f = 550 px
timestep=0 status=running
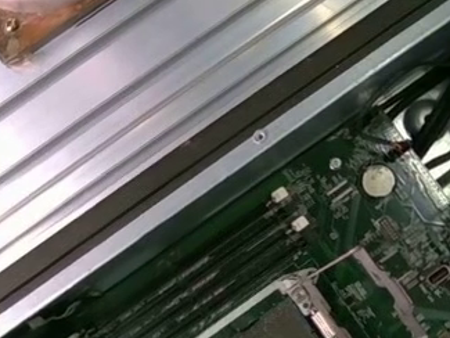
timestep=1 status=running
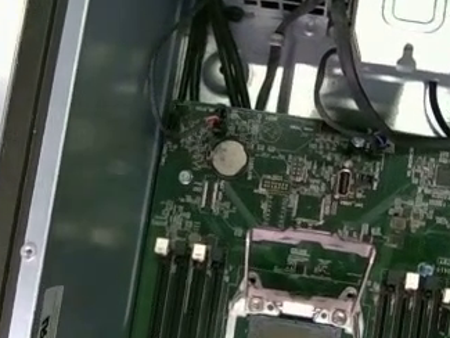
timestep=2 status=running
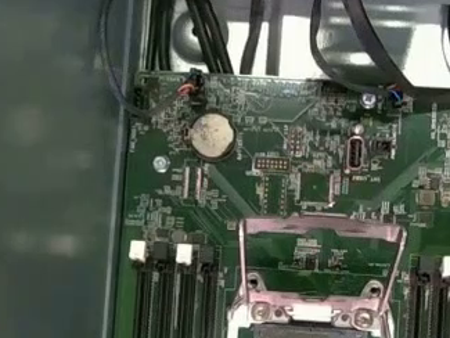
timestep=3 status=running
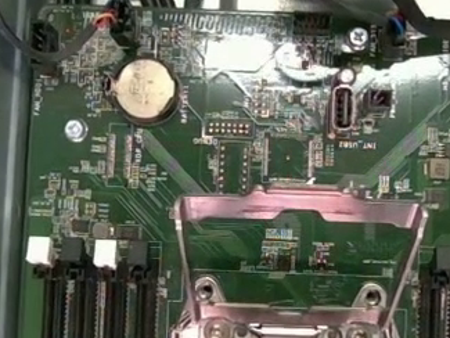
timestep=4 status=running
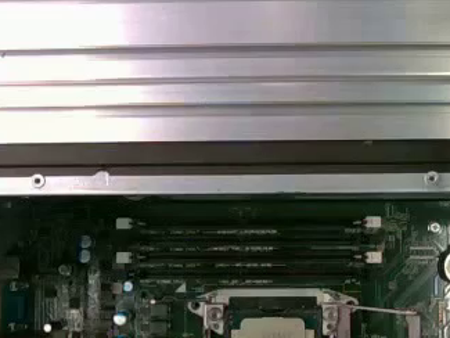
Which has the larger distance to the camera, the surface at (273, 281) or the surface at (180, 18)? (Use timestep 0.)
The surface at (180, 18)
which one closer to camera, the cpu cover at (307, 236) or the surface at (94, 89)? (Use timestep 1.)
The surface at (94, 89)
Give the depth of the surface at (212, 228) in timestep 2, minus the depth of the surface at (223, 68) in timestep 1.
-78 mm
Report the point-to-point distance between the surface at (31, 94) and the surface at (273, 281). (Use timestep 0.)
206 mm
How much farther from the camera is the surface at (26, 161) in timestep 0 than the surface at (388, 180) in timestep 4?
176 mm
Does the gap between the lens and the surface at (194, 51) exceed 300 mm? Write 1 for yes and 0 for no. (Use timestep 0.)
1
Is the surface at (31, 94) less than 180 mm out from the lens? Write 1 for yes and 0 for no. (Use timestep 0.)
0
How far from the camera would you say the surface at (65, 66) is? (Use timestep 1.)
174 mm
